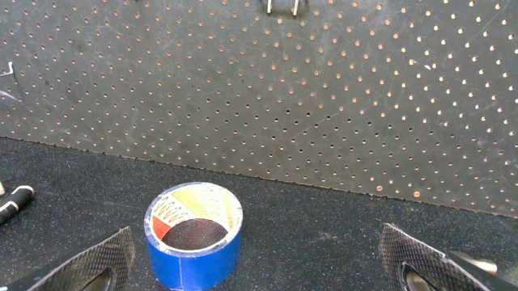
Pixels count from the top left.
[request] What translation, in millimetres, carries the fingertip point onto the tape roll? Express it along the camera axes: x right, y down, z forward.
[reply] -70, 42, 197
